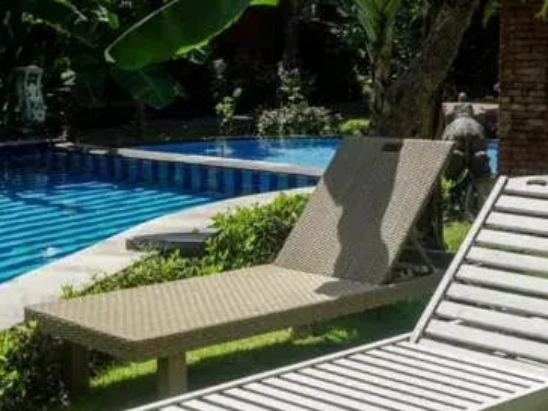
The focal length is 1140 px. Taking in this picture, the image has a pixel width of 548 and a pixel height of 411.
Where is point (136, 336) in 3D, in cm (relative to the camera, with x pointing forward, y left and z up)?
(521, 63, -60)

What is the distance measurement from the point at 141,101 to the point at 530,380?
13.8 meters

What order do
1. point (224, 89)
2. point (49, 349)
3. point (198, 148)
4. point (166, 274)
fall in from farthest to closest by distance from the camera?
point (224, 89)
point (198, 148)
point (166, 274)
point (49, 349)

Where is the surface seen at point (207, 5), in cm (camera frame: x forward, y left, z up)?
(797, 47, 140)

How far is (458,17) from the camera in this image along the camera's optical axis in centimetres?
735

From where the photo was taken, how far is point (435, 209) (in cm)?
817

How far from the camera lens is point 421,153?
280 inches

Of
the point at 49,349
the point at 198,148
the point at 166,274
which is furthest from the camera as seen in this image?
the point at 198,148

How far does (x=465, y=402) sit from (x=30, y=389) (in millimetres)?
2391

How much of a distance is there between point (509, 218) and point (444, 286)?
555 millimetres

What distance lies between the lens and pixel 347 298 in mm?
6198

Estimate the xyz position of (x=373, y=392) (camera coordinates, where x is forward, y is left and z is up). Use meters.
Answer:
(4.64, -0.40, -0.76)

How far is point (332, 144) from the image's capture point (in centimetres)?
1972

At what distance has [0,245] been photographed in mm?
11462

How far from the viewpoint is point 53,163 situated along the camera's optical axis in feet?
58.4

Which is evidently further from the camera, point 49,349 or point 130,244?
point 130,244

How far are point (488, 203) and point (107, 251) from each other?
3.37 meters

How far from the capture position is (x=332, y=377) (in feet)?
15.9

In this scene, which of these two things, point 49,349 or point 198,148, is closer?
point 49,349

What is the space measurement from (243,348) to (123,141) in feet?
40.1

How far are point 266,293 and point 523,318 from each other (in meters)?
1.47

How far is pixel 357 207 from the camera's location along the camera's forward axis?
7.03 m
